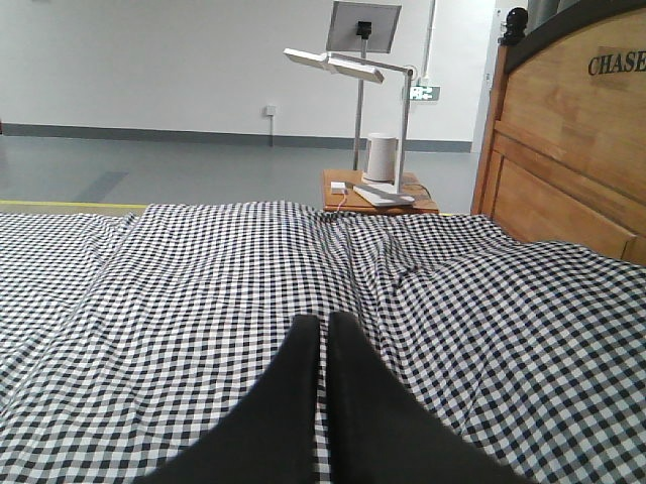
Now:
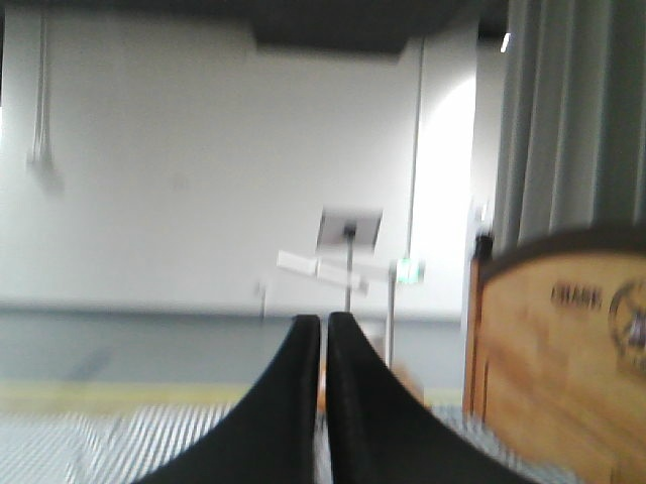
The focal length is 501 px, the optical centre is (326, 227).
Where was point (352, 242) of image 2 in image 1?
[366, 44]
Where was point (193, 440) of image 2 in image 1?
[206, 227]
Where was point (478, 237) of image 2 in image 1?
[511, 12]
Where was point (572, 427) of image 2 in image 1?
[590, 203]
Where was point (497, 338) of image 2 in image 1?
[517, 129]
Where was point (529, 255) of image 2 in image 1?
[568, 25]
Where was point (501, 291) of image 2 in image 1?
[529, 74]
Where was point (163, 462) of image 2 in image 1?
[178, 243]
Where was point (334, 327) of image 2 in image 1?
on the gripper
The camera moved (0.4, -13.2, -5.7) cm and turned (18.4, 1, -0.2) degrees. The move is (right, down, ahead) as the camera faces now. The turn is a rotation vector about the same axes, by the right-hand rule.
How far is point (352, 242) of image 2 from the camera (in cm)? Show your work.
Same point in image 1: (366, 44)
Lens distortion: small
Without the rotation = (366, 44) rotated by (-18.4, -1, 0.2) degrees = (355, 213)
Shift in y = 213 - 242 = -29 px
Pixels from centre = 213 - 227 = -14 px
Depth = (focal length · move down - pixels from centre · move ahead) / shift = (501 · (-13.2) - (-14) · (-5.7)) / (-29) = (-6613.2 - 79.8) / (-29) = -6693 / (-29) = 230.8 cm
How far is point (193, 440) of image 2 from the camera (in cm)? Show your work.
Same point in image 1: (206, 227)
Lens distortion: small
Without the rotation = (206, 227) rotated by (-18.4, -1, 0.2) degrees = (190, 394)
Shift in y = 394 - 440 = -46 px
Pixels from centre = 394 - 227 = 167 px
Depth = (focal length · move down - pixels from centre · move ahead) / shift = (501 · (-13.2) - 167 · (-5.7)) / (-46) = (-6613.2 - (-951.9)) / (-46) = -5661.3 / (-46) = 123.1 cm
